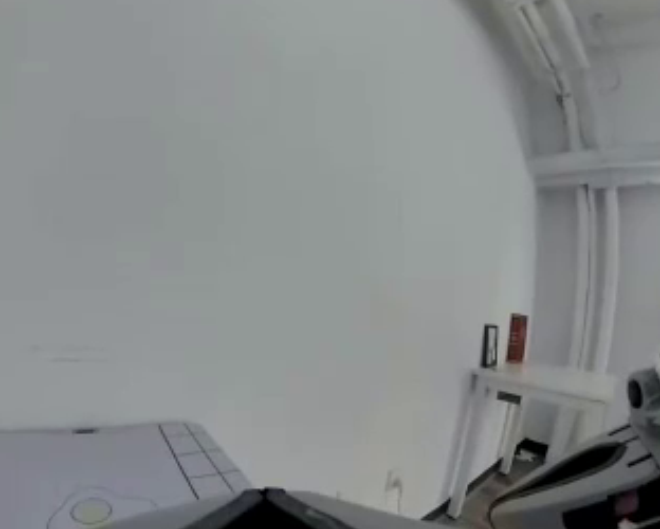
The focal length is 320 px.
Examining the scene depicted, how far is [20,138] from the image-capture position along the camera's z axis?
357 millimetres

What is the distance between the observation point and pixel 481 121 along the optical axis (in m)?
1.52

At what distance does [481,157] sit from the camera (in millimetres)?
1470

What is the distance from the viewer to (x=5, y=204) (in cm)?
33.8

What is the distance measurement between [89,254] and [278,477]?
62.9cm

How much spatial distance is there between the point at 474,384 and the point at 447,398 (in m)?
0.23

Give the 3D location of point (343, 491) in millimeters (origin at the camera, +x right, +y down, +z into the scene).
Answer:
(67, 647, 784)

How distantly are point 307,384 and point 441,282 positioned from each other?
0.65 metres

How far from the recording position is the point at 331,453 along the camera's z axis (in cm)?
75.4

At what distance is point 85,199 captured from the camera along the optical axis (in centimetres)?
42.6

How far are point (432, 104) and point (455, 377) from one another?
1.04m

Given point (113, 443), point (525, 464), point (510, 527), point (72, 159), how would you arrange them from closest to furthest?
point (510, 527) → point (113, 443) → point (72, 159) → point (525, 464)

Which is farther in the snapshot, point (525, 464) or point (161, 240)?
point (525, 464)

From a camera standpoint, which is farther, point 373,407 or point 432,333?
point 432,333

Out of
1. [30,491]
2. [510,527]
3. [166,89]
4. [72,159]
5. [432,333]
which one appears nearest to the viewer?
[510,527]

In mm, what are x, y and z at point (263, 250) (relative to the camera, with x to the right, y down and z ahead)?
(-134, -31, 650)

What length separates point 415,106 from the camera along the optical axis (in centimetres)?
110.3

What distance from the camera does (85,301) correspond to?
16.19 inches

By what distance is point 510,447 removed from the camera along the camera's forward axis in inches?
68.90

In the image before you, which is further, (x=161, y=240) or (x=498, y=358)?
(x=498, y=358)

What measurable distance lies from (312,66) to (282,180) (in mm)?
342

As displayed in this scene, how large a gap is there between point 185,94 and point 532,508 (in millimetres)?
728

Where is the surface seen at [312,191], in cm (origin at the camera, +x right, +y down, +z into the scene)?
(-3.9, -16.9, 75.1)
